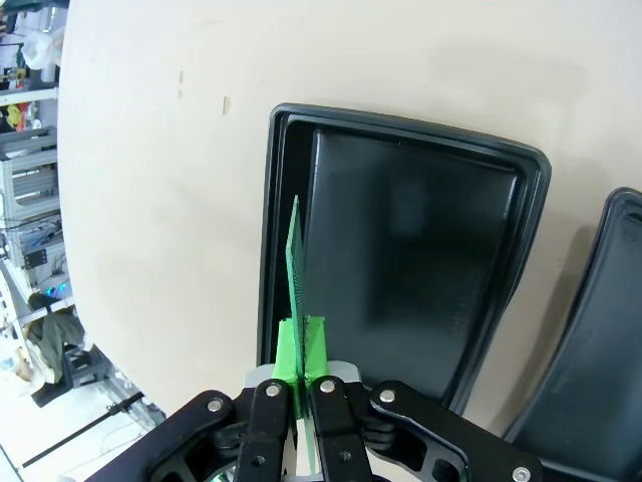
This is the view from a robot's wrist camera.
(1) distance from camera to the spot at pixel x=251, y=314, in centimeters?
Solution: 28.1 centimetres or so.
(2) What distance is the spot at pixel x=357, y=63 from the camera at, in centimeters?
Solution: 18.2 centimetres.
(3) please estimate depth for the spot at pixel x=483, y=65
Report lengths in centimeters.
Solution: The spot at pixel x=483, y=65 sits about 14.9 centimetres away.
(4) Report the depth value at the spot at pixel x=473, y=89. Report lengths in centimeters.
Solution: Around 15.5 centimetres.
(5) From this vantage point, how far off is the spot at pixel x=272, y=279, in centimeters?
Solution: Roughly 21.9 centimetres.
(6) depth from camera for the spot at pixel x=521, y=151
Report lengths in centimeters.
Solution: Around 12.8 centimetres.
